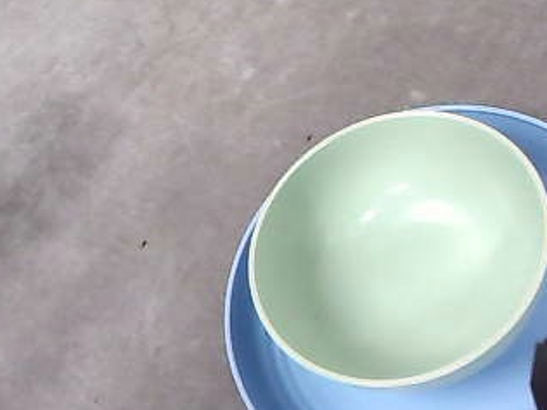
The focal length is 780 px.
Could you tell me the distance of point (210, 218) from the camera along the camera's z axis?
1.533 feet

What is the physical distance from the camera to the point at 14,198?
0.548m

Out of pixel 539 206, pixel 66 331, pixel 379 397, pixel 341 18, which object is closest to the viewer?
pixel 539 206

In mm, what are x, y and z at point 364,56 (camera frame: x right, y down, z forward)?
(56, -92, 483)

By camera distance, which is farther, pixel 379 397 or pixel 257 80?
pixel 257 80

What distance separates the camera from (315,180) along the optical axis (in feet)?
1.289

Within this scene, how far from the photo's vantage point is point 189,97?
528mm

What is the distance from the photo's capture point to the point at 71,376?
45.0 centimetres

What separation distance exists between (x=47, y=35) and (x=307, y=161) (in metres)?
0.343

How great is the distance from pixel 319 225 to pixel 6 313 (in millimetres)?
224

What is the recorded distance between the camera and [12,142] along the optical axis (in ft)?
1.910

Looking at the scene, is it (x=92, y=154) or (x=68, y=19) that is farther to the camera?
(x=68, y=19)

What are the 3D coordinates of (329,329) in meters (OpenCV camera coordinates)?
(0.027, 0.060, 0.377)

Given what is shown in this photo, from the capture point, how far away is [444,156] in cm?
38.2

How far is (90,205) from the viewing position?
514mm

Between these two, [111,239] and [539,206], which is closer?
[539,206]

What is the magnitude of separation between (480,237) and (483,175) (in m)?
0.033

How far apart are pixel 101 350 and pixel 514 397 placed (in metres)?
0.229

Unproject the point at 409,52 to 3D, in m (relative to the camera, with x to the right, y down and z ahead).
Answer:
(0.082, -0.092, 0.469)

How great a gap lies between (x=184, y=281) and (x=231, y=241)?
0.036 m

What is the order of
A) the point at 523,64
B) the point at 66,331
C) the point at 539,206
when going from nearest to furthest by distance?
the point at 539,206
the point at 523,64
the point at 66,331

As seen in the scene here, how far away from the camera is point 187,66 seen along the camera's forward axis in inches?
21.44

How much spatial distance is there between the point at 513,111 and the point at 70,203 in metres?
0.289
